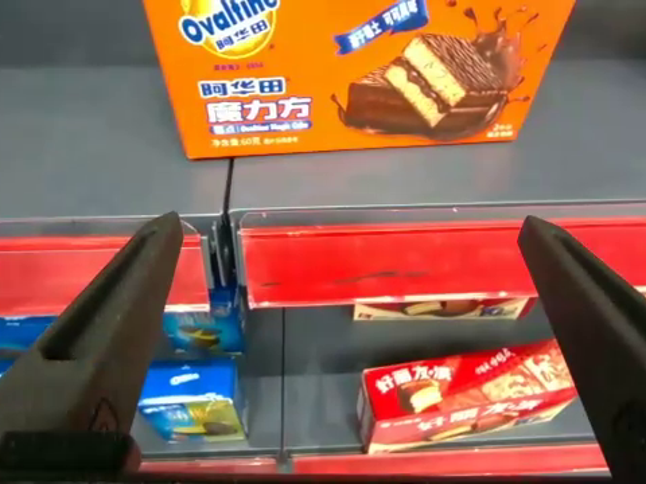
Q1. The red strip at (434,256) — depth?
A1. 213 mm

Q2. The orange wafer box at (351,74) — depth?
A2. 205 mm

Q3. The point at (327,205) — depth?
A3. 213 mm

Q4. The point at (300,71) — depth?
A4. 201 mm

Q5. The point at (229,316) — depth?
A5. 514 mm

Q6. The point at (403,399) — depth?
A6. 449 mm

